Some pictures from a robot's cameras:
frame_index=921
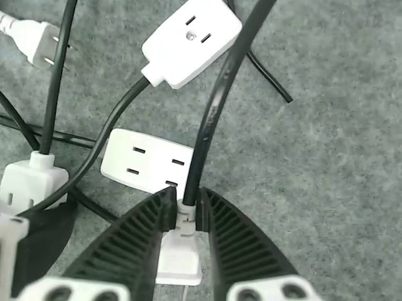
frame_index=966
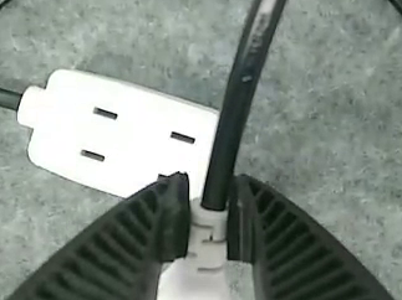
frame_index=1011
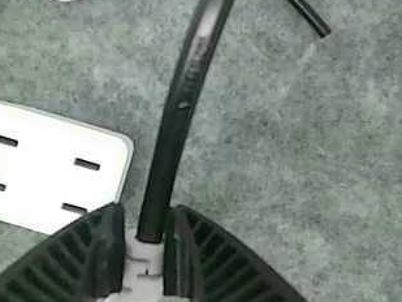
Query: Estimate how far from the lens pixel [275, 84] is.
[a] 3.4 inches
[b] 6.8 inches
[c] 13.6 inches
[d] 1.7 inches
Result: b
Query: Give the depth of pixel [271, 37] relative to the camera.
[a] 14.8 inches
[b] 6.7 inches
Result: b
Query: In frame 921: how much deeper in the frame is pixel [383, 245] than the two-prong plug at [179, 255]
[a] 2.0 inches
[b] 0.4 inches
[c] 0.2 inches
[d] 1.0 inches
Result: a
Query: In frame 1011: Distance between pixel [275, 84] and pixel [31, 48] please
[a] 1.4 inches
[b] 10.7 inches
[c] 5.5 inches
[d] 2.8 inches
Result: d
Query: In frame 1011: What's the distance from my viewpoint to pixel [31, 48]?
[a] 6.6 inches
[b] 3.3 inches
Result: a
